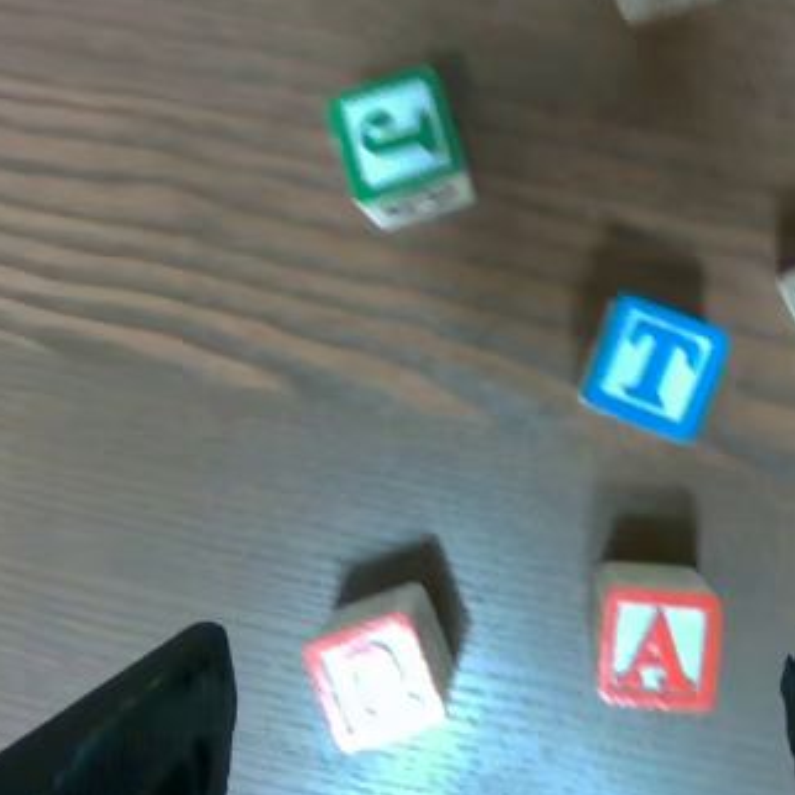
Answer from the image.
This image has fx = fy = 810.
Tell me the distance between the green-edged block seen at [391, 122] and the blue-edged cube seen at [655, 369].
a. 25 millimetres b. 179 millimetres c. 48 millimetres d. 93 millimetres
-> d.
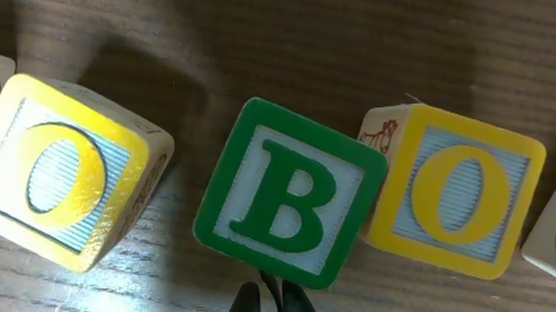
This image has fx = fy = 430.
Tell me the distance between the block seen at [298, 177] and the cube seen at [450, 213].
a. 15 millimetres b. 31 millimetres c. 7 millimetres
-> b.
